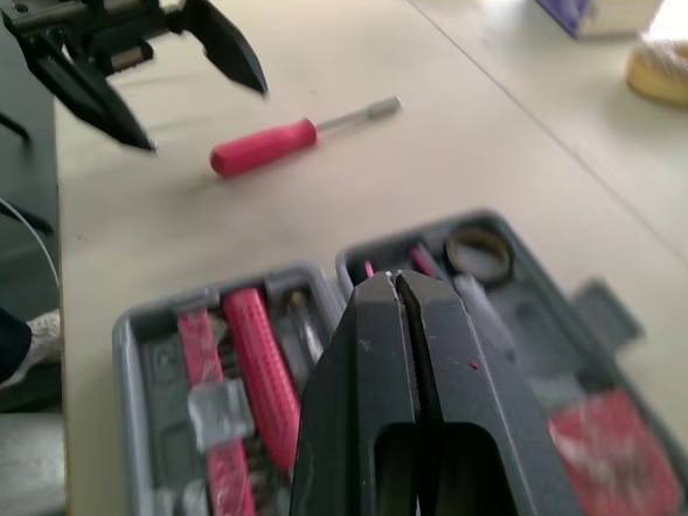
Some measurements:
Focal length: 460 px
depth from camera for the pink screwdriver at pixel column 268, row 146 about 0.351 metres
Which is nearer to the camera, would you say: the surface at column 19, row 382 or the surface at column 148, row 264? the surface at column 148, row 264
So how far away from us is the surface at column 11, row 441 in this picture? about 0.335 metres
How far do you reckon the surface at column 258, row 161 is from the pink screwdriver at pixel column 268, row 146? about 0.014 metres
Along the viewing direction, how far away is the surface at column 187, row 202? about 0.338 metres
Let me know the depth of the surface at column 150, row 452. about 0.222 metres
